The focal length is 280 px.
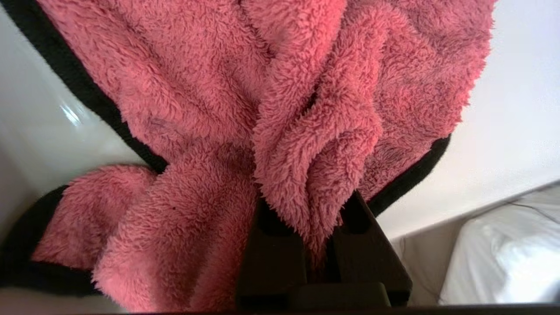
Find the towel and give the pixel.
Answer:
(307, 131)

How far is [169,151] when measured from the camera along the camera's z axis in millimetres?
118
